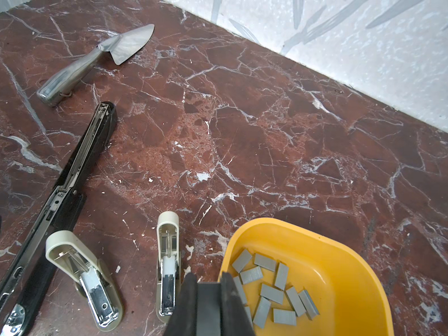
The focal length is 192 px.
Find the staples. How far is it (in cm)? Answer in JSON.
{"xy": [272, 293], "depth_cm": 22.9}
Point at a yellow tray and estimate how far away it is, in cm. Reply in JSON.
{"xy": [347, 283], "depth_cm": 22.2}
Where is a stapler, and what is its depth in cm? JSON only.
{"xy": [79, 164], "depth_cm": 25.3}
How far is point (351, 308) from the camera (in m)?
0.214
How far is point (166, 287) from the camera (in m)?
0.211
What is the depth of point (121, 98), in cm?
34.5
